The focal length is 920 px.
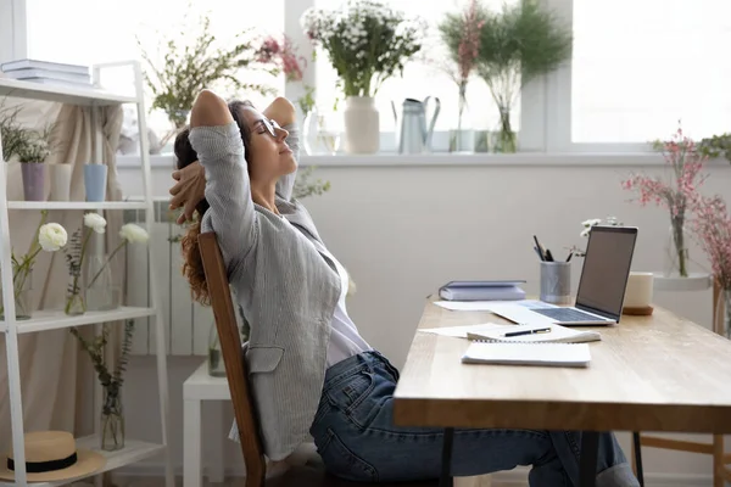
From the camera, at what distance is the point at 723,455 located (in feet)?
9.01

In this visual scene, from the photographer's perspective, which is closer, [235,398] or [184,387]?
[235,398]

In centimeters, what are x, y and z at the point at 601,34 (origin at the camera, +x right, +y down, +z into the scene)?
(82, -73, 322)

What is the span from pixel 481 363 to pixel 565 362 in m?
0.13

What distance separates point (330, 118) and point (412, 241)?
58 centimetres

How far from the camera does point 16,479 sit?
2422 millimetres

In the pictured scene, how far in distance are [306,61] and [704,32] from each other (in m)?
1.39

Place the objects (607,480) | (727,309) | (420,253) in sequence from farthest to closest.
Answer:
(420,253) → (727,309) → (607,480)

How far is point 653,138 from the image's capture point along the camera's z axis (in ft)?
10.6

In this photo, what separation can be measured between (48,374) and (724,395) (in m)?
2.28

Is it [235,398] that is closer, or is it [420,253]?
[235,398]

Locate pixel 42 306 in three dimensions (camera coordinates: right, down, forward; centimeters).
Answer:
(-102, 20, 291)

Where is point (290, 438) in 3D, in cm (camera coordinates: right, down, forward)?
(-13, 35, 164)

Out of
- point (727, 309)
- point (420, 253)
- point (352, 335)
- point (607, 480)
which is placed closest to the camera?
point (607, 480)

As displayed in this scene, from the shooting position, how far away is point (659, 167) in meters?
3.07

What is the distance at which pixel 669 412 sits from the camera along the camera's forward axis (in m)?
1.17

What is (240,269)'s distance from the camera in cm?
175

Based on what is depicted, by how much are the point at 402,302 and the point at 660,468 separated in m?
1.02

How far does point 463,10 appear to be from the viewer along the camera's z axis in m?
3.23

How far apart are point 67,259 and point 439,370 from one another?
181 centimetres

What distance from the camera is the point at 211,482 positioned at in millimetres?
3170

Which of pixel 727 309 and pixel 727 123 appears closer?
pixel 727 309

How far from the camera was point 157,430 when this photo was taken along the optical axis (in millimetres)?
3285
